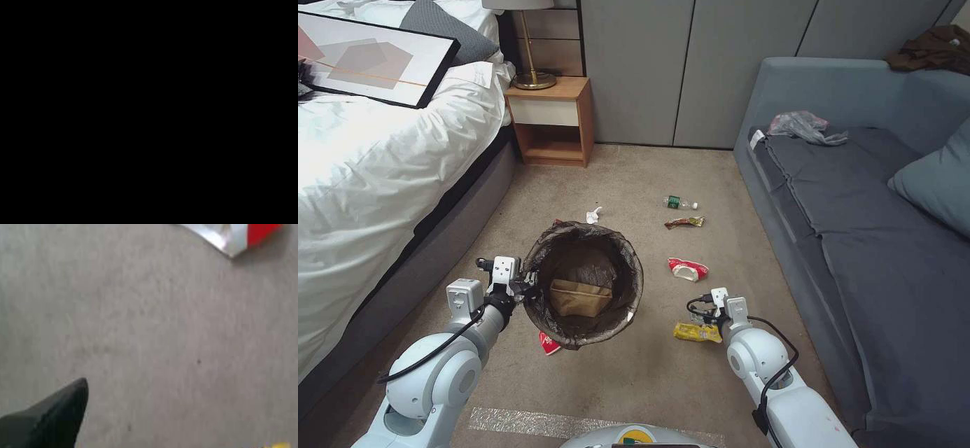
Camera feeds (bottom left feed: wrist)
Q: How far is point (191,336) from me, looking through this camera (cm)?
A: 32.6 cm
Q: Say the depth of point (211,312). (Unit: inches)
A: 13.2 in
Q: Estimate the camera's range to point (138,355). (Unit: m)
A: 0.319 m
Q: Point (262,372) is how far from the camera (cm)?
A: 31.4 cm
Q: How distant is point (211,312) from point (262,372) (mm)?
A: 70 mm
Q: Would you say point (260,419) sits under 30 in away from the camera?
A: Yes
